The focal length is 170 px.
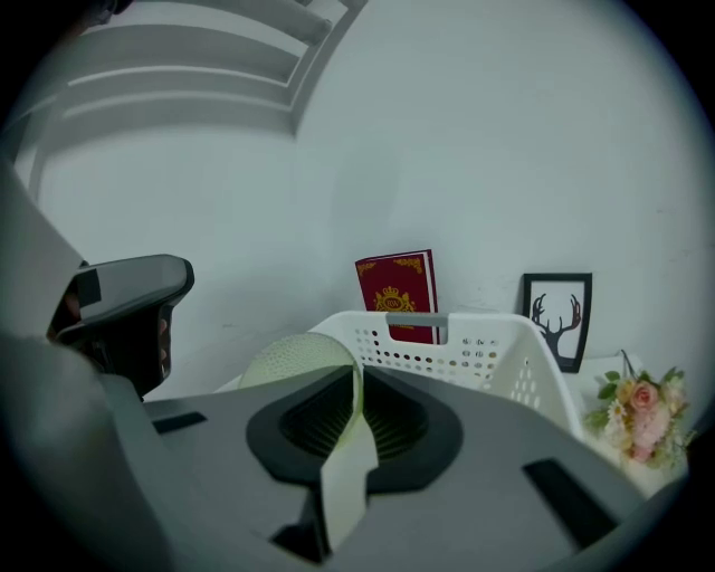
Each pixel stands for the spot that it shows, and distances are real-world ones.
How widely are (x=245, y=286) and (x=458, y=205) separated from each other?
23.21 inches

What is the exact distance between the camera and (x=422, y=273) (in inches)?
11.59

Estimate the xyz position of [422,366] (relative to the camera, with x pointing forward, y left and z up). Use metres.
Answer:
(0.202, -0.089, -0.116)

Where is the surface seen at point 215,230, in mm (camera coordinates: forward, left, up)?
(384, 394, 138)

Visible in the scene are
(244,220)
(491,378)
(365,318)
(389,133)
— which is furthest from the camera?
(244,220)

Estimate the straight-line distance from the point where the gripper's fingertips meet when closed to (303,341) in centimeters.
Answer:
3.7

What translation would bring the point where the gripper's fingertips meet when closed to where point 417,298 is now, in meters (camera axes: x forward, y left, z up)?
(0.210, -0.127, 0.016)

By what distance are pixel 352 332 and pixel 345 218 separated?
0.377 m

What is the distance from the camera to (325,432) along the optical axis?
7.1cm

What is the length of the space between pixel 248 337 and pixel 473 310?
59.5 cm

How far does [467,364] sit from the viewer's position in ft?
0.537

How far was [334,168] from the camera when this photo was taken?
483 mm

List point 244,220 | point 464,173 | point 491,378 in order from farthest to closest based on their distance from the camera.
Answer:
point 244,220 > point 464,173 > point 491,378

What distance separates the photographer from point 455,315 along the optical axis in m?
0.168

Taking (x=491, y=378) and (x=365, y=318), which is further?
(x=365, y=318)

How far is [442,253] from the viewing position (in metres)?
0.365

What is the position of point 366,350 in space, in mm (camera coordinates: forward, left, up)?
(251, -18, -110)

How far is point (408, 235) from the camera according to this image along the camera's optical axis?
0.407 metres

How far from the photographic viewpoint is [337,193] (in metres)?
0.506

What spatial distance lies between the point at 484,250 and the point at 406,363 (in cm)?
28.4

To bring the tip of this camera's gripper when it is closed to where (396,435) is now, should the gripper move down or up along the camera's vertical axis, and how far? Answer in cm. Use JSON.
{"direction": "down", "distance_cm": 2.8}

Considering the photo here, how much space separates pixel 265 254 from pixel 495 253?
2.005 ft

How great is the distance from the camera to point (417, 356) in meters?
0.209

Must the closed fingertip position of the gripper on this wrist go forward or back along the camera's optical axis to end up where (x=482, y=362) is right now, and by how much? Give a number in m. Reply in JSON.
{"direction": "forward", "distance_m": 0.046}

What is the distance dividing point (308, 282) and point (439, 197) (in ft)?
1.611

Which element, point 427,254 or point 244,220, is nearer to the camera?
point 427,254

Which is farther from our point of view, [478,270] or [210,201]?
[210,201]
